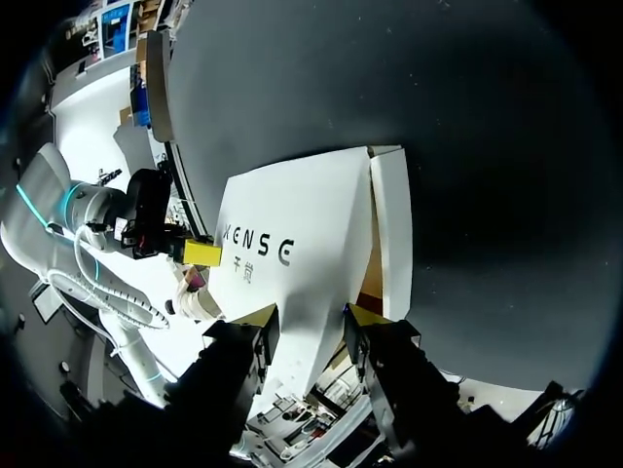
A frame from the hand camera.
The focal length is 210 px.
- How far does the spot at [268, 254] lie from the point of view of this shot, in centimetres?
- 14.6 cm
- How far does the spot at [266, 133] lie from the point of view of this shot, in centimetres?
- 19.9 cm
- How far does the spot at [168, 336] lie from the point of view of this shot, in centimetres?
- 248.0 cm
- How far does the spot at [443, 94] lie from the point of view of this shot, in centimetres?
- 7.6 cm
- How far does the spot at [321, 143] lie from the point of view of this shot, in centimetres?
- 15.7 cm
- How far does the spot at [249, 147] lie from the point of view of this shot, in centimetres?
- 23.6 cm
